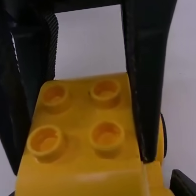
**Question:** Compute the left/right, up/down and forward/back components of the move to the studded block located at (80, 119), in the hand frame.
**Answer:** 0.9 cm to the left, 4.4 cm up, 1.6 cm back

